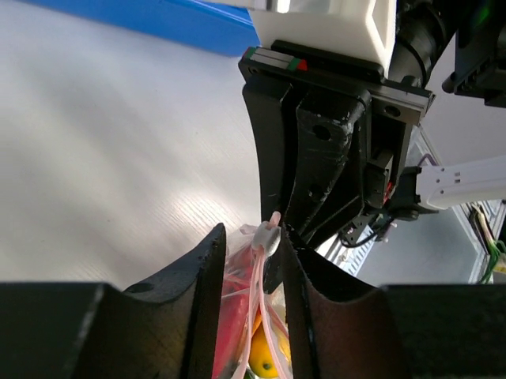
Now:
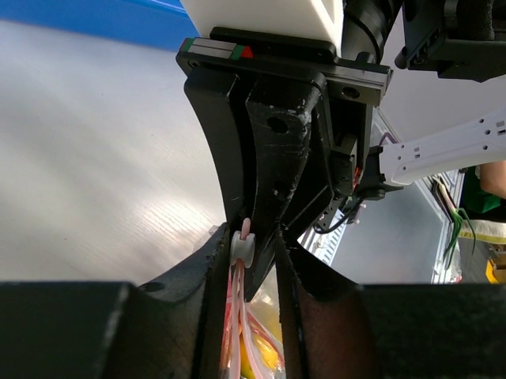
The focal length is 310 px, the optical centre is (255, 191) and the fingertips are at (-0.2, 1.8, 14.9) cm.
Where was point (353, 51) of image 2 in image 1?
[399, 74]
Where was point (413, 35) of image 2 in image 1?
[464, 62]
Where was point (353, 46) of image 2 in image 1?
[401, 69]
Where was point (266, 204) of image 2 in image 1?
[300, 204]
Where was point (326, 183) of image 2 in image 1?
[358, 193]
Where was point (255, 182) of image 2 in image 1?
[293, 182]
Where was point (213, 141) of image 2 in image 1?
[260, 141]
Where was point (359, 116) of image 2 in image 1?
[398, 134]
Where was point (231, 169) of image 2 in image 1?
[272, 168]
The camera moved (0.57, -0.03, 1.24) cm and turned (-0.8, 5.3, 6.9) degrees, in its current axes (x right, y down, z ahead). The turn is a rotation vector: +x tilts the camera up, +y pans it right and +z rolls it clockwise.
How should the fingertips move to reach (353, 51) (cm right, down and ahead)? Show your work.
Same point in image 1: (399, 74)
Lens distortion: small
With the camera's turn undone = (399, 74) rotated by (0.8, -5.3, -6.9) degrees = (352, 59)
Parallax in y = 59 - 51 = 8 px, too small to triangulate
Depth ≈ 14.0 cm
Right of the camera = (x - centre x) · depth / focal length = (353 - 255) · 14.0 / 310 = 4.4 cm
Down from the camera = (y - centre y) · depth / focal length = (51 - 191) · 14.0 / 310 = -6.3 cm
Offset = (right, down, depth) - fingertips = (4.4, -6.3, 14.0) - (-0.2, 1.8, 14.9) = (4.6, -8.1, -0.9) cm
Between the fingers? no
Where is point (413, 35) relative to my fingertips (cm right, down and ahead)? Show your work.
Same point in image 1: (464, 62)
Lens distortion: small
With the camera's turn undone = (464, 62) rotated by (0.8, -5.3, -6.9) degrees = (410, 42)
Parallax in y = 42 - 35 = 7 px, too small to triangulate
Depth ≈ 17.7 cm
Right of the camera ≈ 9.2 cm
Down from the camera ≈ -9.1 cm
Offset = (right, down, depth) - fingertips = (9.2, -9.1, 17.7) - (-0.2, 1.8, 14.9) = (9.4, -10.9, 2.8) cm
Between the fingers? no
